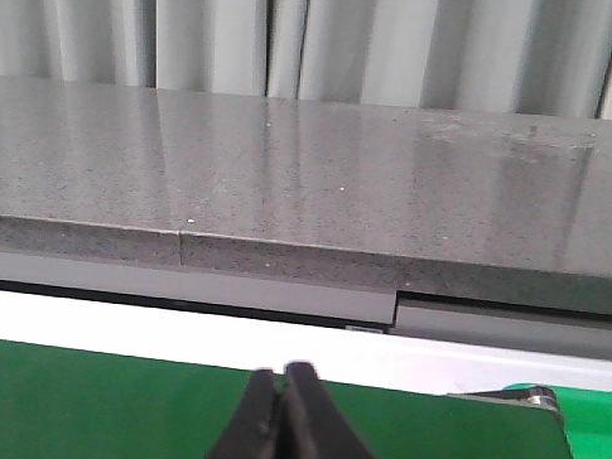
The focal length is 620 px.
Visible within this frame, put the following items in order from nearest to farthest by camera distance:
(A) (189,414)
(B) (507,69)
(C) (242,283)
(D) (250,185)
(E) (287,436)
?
(E) (287,436), (A) (189,414), (C) (242,283), (D) (250,185), (B) (507,69)

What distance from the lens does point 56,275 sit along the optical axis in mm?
651

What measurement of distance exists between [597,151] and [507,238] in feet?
1.193

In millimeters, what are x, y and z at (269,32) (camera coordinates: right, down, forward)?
(-63, -337, 1067)

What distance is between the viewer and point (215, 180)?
0.729 meters

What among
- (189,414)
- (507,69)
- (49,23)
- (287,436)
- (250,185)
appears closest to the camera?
(287,436)

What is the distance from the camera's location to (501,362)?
0.584 metres

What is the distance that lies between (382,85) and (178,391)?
75.8 cm

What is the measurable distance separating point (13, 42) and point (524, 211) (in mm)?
946

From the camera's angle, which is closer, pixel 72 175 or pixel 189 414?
pixel 189 414

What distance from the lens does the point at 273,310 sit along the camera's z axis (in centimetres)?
63.5

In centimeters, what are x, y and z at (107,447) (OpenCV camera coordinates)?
(-12.5, 13.7, 38.3)

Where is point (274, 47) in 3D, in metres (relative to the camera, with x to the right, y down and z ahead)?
(-0.054, -0.311, 1.064)

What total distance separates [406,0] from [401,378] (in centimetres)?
66.3

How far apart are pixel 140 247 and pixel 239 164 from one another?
219 millimetres

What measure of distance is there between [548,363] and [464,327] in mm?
80

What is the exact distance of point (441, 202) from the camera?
2.291 ft

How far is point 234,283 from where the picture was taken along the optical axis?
2.045 ft

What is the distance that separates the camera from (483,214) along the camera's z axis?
0.673 metres

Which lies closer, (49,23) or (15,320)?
(15,320)

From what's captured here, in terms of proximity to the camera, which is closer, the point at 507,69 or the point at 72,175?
the point at 72,175

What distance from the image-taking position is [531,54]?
3.356ft

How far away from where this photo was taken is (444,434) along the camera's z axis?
404mm
